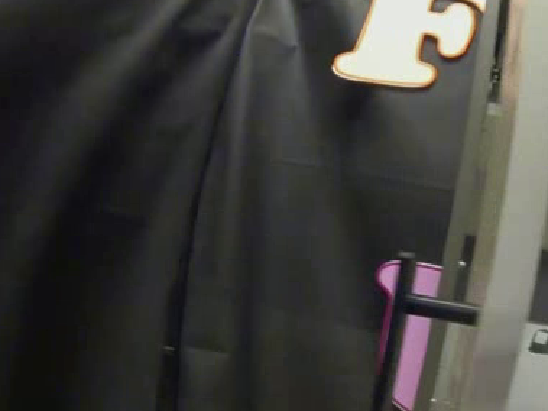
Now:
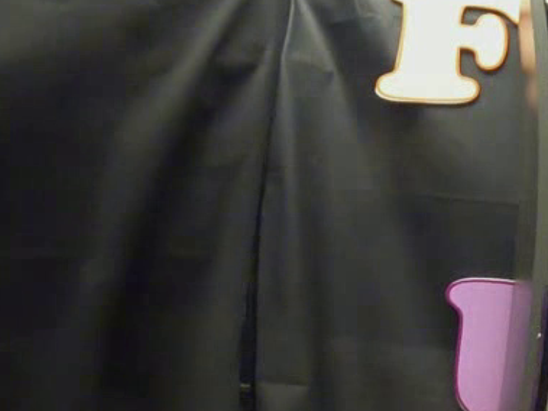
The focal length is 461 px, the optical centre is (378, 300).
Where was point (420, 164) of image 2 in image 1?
[368, 144]
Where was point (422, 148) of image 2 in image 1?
[372, 128]
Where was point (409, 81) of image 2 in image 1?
[367, 62]
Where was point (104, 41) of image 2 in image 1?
[71, 1]
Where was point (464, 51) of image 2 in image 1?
[428, 37]
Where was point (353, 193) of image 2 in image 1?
[296, 167]
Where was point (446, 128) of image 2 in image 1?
[398, 110]
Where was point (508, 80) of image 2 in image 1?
[465, 68]
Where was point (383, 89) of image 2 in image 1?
[340, 67]
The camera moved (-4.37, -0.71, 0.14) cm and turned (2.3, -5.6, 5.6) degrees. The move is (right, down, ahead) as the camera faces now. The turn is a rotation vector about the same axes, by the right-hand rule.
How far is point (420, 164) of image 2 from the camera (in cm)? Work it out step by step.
Same point in image 1: (368, 144)
Lens distortion: too large to triangulate
Depth by eye: about 71.6 cm
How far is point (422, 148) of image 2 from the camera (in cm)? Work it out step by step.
Same point in image 1: (372, 128)
Lens distortion: too large to triangulate
Depth by eye: about 71.2 cm
